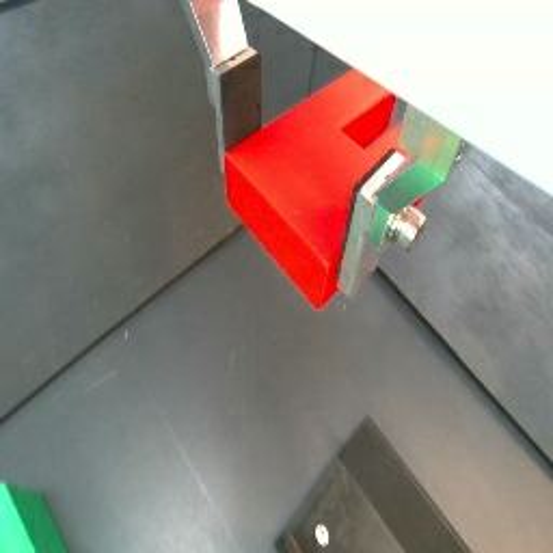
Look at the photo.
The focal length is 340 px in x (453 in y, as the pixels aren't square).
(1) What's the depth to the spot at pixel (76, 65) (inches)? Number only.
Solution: 11.2
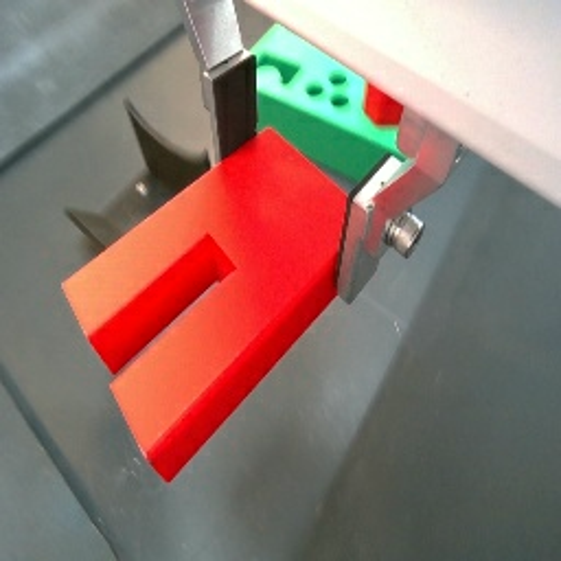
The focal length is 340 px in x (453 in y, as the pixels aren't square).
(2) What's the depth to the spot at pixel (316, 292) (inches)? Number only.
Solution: 5.2
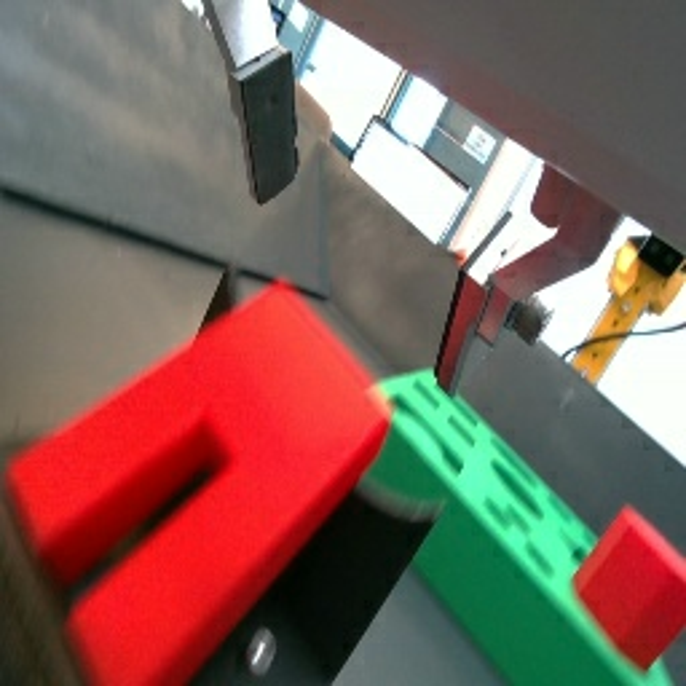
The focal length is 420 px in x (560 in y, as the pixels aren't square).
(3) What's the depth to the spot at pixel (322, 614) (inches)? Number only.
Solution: 6.3
